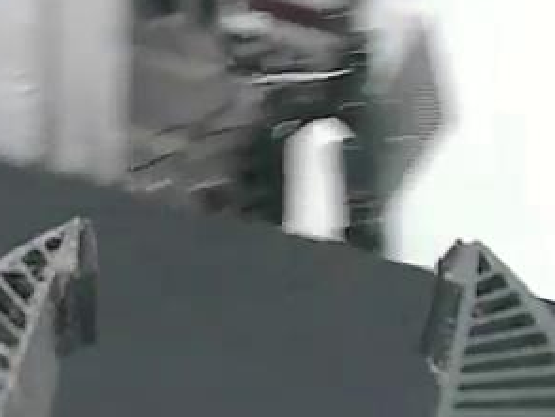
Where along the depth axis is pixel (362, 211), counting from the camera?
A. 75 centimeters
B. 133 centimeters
B. 133 centimeters
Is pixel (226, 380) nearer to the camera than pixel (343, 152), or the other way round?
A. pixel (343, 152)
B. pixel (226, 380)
B. pixel (226, 380)
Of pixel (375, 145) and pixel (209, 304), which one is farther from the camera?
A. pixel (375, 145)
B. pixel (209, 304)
A. pixel (375, 145)
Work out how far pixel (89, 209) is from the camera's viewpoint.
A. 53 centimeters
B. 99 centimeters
A. 53 centimeters
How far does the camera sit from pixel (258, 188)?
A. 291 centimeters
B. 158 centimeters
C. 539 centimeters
B. 158 centimeters
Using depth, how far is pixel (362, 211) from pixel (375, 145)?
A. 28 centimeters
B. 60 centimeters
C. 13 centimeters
C. 13 centimeters
